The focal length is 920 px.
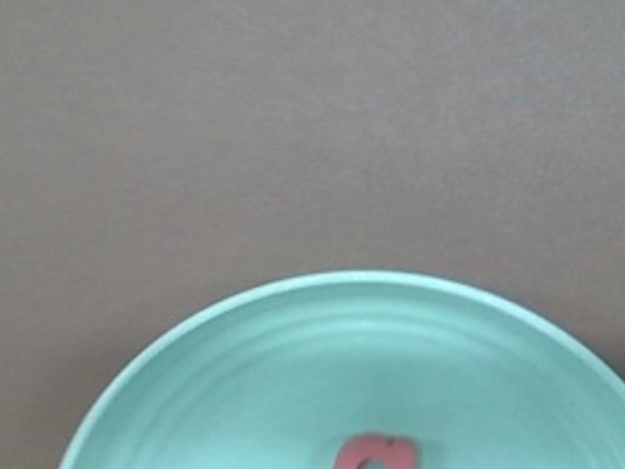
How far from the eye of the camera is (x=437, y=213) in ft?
0.910

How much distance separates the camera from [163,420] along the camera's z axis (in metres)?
0.275

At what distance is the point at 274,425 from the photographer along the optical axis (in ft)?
0.912

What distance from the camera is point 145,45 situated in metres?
0.287

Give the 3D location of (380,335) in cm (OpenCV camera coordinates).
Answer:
(2.0, 3.0, 26.9)

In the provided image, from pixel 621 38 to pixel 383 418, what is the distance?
0.131 metres

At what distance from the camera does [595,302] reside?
272mm

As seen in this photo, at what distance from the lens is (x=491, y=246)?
0.905ft

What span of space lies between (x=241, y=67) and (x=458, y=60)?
0.213 feet

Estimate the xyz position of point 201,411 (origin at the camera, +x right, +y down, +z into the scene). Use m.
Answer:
(-0.034, 0.054, 0.277)

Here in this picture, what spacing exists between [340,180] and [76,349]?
100 mm

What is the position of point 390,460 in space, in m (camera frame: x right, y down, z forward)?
(0.024, 0.069, 0.272)

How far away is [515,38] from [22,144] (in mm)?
154

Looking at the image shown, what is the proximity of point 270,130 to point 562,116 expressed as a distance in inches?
3.42

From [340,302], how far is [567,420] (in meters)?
0.074

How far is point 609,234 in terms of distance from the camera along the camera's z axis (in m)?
0.271

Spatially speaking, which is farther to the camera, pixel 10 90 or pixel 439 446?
pixel 10 90

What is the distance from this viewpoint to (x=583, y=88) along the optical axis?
272 millimetres

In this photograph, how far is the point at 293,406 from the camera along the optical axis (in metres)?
0.277

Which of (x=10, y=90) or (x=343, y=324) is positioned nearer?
(x=343, y=324)

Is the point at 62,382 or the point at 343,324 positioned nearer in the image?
the point at 343,324
